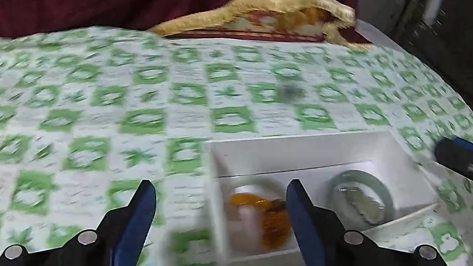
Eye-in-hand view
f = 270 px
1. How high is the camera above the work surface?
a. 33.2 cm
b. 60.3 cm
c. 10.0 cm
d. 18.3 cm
d. 18.3 cm
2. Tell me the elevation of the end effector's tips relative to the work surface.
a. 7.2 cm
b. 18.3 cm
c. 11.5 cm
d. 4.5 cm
a. 7.2 cm
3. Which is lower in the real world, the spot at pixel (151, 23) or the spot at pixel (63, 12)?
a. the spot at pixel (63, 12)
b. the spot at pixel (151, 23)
b. the spot at pixel (151, 23)
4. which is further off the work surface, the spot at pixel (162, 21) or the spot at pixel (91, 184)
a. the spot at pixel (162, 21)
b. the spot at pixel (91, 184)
a. the spot at pixel (162, 21)
